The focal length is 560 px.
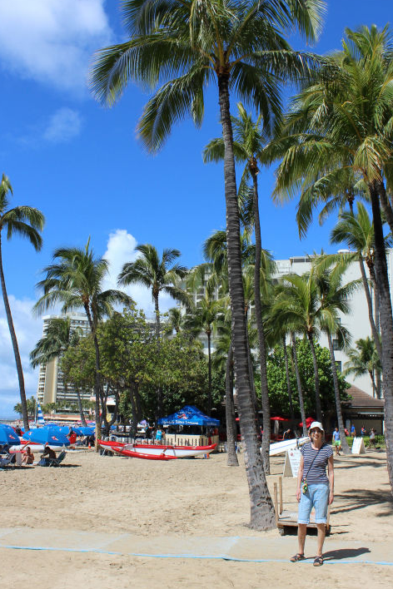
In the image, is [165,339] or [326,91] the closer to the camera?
[326,91]

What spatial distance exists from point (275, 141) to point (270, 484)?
9.41 meters

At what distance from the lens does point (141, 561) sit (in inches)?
274

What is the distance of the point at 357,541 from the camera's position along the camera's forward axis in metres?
7.95

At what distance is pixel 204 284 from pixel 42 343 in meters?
40.8

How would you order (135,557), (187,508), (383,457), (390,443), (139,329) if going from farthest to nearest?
(139,329)
(383,457)
(187,508)
(390,443)
(135,557)

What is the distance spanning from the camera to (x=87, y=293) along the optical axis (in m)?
30.5

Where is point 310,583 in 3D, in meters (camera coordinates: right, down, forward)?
(1.19, 3.01, 5.92)

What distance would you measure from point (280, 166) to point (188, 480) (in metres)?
10.6

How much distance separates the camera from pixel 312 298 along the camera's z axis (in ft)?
89.8

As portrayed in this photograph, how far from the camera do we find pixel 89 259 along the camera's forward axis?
30.4 m

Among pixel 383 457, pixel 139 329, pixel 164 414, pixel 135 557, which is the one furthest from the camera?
pixel 164 414

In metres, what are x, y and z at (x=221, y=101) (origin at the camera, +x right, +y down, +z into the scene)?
(0.46, -3.67, 10.53)

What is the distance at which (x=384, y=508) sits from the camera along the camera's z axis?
1068 cm

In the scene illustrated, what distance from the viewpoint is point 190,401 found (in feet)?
144

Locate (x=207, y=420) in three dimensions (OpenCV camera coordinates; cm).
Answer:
(66, 754, 3359)

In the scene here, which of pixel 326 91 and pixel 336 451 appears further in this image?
pixel 336 451

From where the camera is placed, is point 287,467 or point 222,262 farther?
point 222,262

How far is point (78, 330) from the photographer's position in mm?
65626

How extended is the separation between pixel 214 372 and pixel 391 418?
123ft

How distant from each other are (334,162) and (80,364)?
2985 centimetres

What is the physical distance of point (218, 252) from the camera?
25979 millimetres

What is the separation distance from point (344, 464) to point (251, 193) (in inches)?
423
